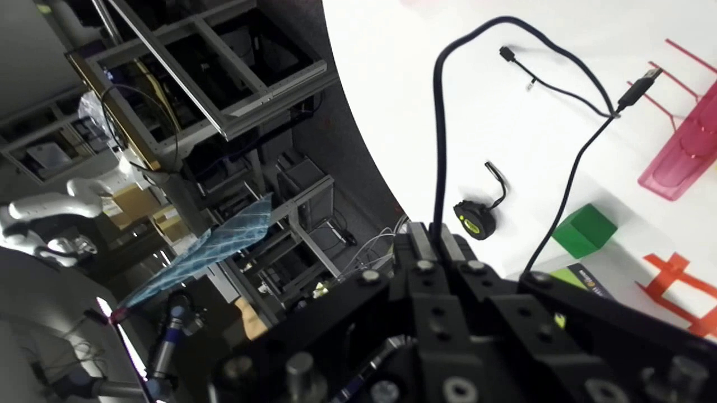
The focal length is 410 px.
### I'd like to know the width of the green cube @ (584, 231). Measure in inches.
I'd say 2.8 in.

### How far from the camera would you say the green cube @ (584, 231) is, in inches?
22.6 in from the camera.

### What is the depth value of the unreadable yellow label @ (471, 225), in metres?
It's about 0.822 m away.

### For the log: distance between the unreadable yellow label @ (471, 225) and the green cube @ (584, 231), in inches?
I get 10.4 in.

